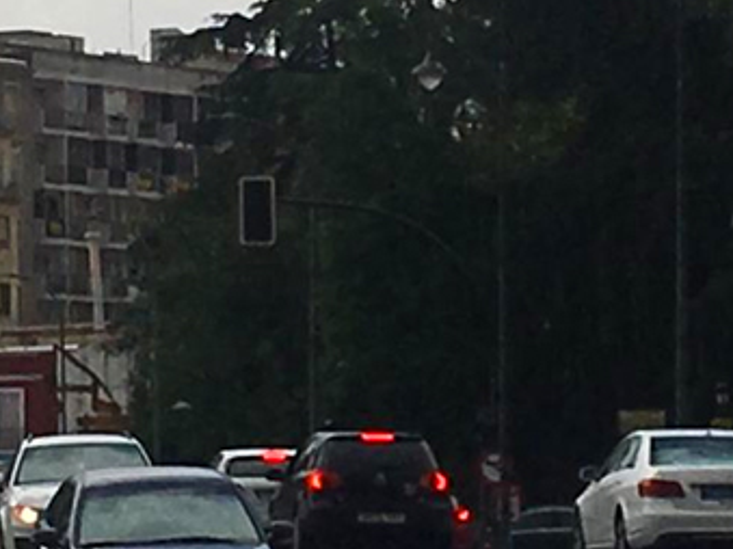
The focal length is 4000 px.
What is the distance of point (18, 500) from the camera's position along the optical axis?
42503 millimetres

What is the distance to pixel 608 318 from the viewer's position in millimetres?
75183

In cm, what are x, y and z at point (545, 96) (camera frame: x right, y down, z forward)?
(337, -335, 7497)

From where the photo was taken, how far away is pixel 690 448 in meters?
42.4

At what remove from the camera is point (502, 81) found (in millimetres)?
76021

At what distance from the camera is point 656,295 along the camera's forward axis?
7399 cm

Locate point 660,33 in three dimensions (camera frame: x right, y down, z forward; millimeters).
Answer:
(5395, -4423, 73272)

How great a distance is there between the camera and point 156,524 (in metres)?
29.9

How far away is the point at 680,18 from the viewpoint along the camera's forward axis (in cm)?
5853

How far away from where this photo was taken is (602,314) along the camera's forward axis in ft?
247

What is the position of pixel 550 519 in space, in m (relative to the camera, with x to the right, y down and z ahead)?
(3.30, 4.40, 71.81)

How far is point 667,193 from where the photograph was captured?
72.5 metres

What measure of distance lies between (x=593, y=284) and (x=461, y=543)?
5.93m
